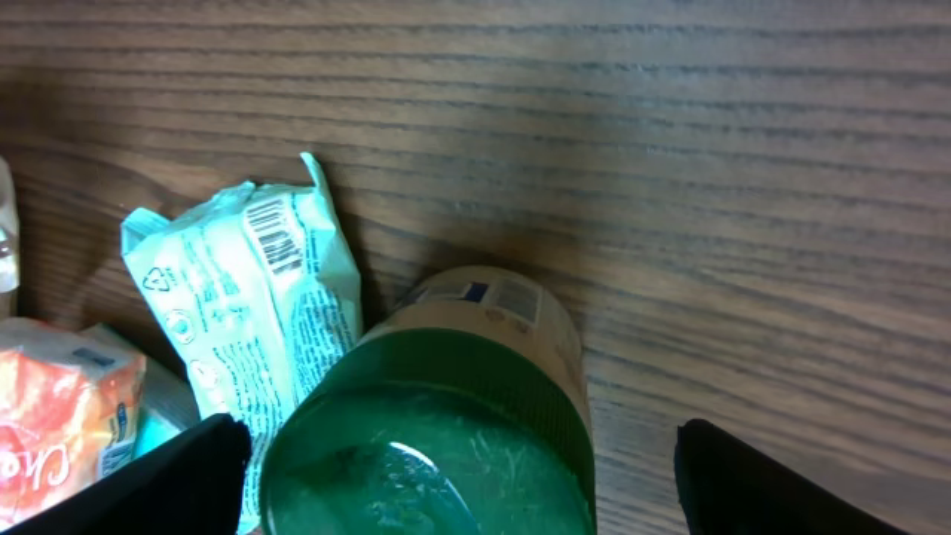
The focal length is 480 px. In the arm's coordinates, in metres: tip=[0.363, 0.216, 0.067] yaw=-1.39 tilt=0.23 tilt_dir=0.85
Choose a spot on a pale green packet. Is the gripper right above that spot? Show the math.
Pale green packet: pixel (242, 268)
Where the gripper would land: (470, 442)
Error right in the image ~ -0.083 m
Error up in the image ~ 0.018 m
Image right, in the arm's axes = (cos(yaw), sin(yaw)) = (cos(-1.39), sin(-1.39)) = (0.180, -0.984)
Image up, in the arm's axes = (-sin(yaw), cos(yaw)) = (0.984, 0.180)
Move = error right * image right + error up * image up = -0.083 * (0.180, -0.984) + 0.018 * (0.984, 0.180) = (0.003, 0.085) m
New position = tip + move = (0.363, 0.216) + (0.003, 0.085) = (0.366, 0.301) m
Distance to move = sqrt(0.003**2 + 0.085**2) = 0.085 m
Lined up (within 0.02 m)? 0.085 >= 0.02, so no
